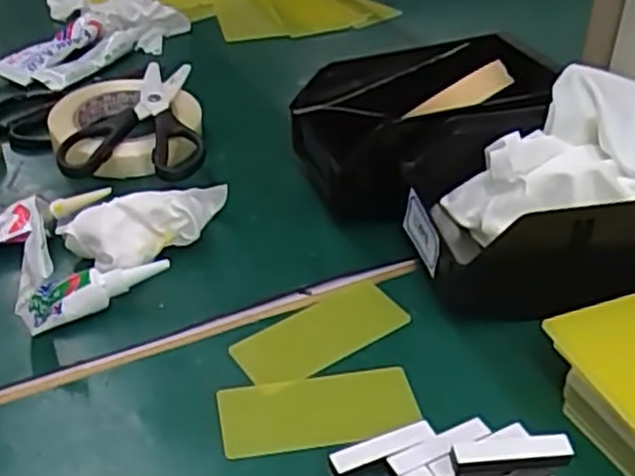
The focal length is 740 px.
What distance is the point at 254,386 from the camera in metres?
0.383

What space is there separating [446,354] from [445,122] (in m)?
0.140

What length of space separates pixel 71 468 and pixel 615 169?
0.336 m

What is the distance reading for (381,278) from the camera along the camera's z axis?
1.499 ft

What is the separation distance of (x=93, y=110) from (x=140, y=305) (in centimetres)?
25.2

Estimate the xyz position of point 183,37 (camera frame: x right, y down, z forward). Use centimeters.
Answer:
(-15.5, -23.2, 83.8)

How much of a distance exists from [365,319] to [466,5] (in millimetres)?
670

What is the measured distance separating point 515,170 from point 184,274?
0.209 m

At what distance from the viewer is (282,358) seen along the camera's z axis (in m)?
0.398

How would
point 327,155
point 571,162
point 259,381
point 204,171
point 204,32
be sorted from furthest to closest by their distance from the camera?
point 204,32, point 204,171, point 327,155, point 571,162, point 259,381

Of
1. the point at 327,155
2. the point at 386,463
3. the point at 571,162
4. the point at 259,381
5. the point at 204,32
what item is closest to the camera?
the point at 386,463

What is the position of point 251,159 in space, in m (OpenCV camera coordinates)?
(-0.053, -0.062, 0.579)

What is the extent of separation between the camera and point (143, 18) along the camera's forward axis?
2.670 ft

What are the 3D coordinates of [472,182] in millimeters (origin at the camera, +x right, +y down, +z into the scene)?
(94, -34, 462)

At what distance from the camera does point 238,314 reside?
16.99 inches

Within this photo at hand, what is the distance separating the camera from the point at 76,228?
45.6cm

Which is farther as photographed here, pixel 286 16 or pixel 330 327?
pixel 286 16

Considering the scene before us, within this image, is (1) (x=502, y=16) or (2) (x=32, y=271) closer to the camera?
(2) (x=32, y=271)

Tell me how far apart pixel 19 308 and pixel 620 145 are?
35.2 cm

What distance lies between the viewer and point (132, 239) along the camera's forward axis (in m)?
0.455

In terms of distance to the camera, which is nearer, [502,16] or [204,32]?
[204,32]

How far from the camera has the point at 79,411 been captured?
0.372m

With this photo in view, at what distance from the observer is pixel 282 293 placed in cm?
44.5
